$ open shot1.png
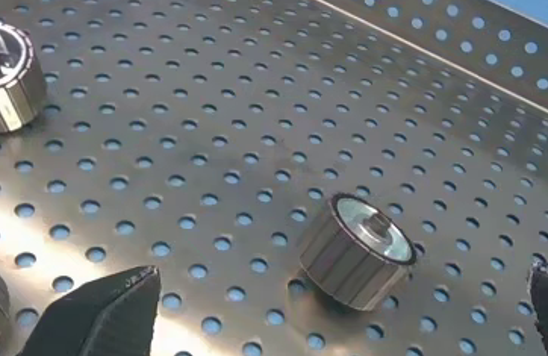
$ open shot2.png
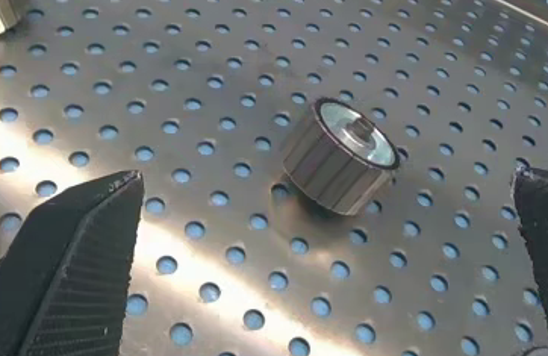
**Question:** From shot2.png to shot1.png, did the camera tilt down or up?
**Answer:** up

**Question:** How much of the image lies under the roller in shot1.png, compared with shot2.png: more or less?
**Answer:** less

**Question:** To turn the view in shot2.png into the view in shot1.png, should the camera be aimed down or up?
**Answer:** up

